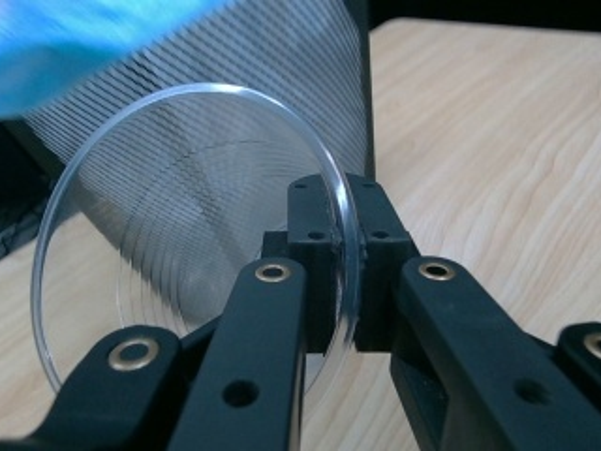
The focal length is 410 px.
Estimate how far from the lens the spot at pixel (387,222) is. Maybe 9.6 cm.
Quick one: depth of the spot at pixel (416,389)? It's 7.7 cm away.
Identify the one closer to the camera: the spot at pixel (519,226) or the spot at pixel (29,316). The spot at pixel (519,226) is nearer the lens.
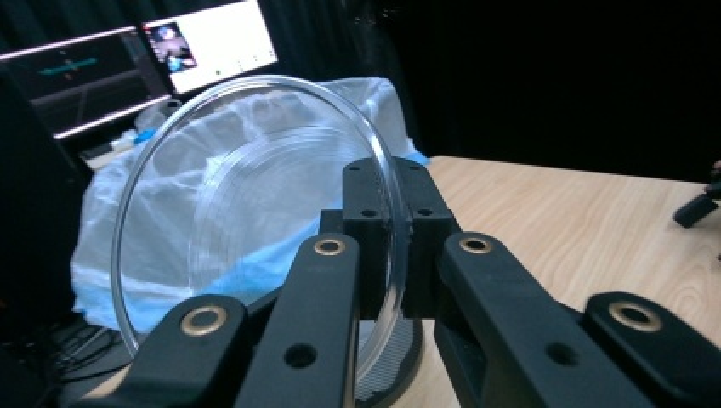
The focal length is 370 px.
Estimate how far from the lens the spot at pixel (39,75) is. Maybe 147.2 cm.
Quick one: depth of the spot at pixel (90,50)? It's 156.2 cm away.
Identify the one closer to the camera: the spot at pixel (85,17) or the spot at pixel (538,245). The spot at pixel (538,245) is nearer the lens.
